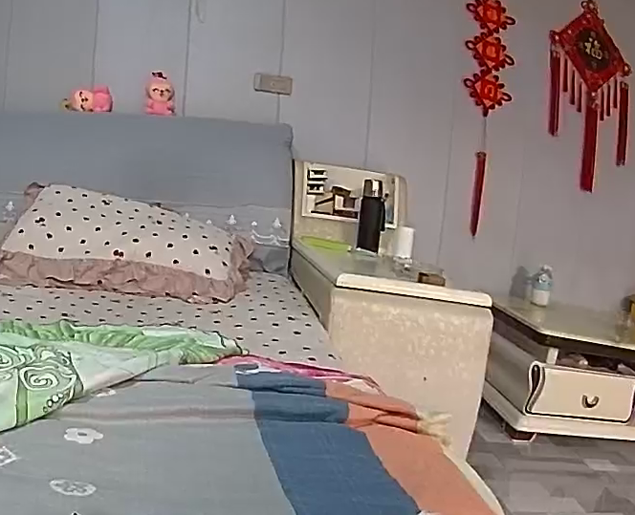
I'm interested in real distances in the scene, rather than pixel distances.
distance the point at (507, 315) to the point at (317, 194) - 0.9 m
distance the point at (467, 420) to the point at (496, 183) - 1.5 m
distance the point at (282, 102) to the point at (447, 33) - 0.9 m
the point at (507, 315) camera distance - 2.4 m
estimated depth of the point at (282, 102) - 2.5 m
